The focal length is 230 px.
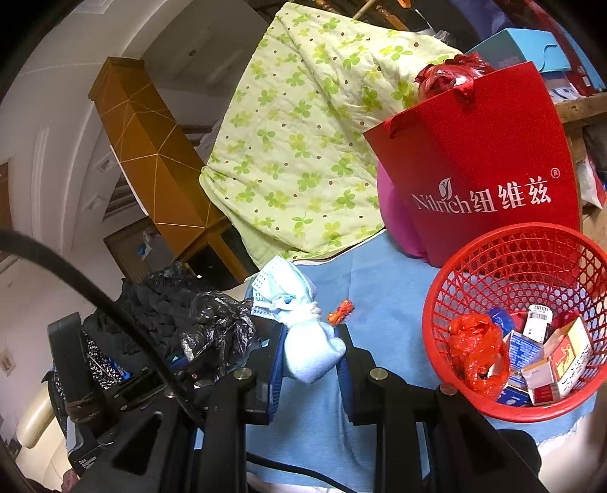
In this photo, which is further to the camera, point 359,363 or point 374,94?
point 374,94

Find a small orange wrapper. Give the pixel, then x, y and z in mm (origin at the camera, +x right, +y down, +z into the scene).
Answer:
[342,312], at (79, 105, 521)

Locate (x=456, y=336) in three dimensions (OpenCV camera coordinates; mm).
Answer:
(152, 71, 194)

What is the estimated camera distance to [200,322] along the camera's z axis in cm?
20.5

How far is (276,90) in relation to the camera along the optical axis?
96.7 centimetres

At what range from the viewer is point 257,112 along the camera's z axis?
105.1 cm

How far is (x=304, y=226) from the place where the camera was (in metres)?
1.124

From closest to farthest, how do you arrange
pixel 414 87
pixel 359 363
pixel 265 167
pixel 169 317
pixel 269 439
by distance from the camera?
1. pixel 359 363
2. pixel 269 439
3. pixel 414 87
4. pixel 169 317
5. pixel 265 167

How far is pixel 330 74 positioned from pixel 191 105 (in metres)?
2.885

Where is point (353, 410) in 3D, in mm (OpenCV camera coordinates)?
(15, 47, 65)

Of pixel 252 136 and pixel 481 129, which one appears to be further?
pixel 252 136

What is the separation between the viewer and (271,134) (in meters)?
1.081

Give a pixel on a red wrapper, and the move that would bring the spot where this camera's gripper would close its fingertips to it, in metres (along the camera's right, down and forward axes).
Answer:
[478,353], offset (0.128, 0.029, 0.002)

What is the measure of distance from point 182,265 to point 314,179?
92.8 cm

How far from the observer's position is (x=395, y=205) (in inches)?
20.96

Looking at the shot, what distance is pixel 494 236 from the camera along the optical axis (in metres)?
0.224

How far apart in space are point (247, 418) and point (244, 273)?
1.310 meters

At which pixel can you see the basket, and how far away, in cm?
(489, 262), 23.7 cm

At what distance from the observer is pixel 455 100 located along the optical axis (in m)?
0.170

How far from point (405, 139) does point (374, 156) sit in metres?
0.668
